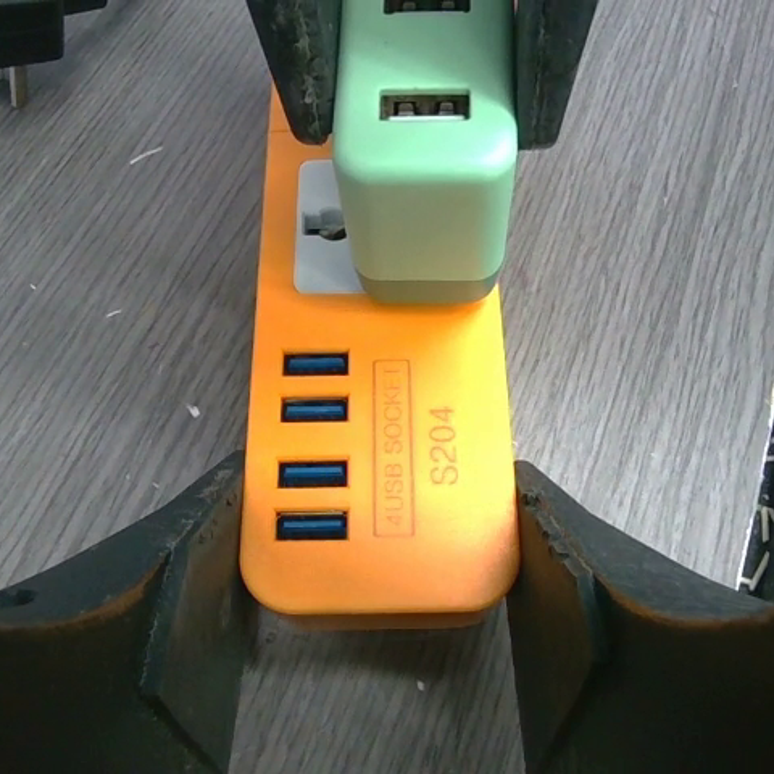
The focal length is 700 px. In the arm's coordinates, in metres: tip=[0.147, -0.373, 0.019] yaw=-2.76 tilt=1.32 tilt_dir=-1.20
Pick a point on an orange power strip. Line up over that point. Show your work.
Orange power strip: pixel (378, 549)
Spot straight below the gripper: (378, 475)
Offset right in the image ≈ 0.000 m
Offset up in the image ≈ -0.022 m
Image right, in the arm's axes = (cos(yaw), sin(yaw)) = (cos(-2.76), sin(-2.76)) = (-0.928, -0.372)
Image up, in the arm's axes = (-sin(yaw), cos(yaw)) = (0.372, -0.928)
Move = offset right · image right + offset up · image up = 0.000 · (-0.928, -0.372) + (-0.022) · (0.372, -0.928) = (-0.008, 0.020) m
New position = tip + move = (0.147, -0.373) + (-0.008, 0.020) = (0.139, -0.353) m
Distance to move = √((-0.008)² + 0.020²) = 0.022 m
Lined up before moving (within 0.02 m)? 0.022 ≥ 0.02, so no
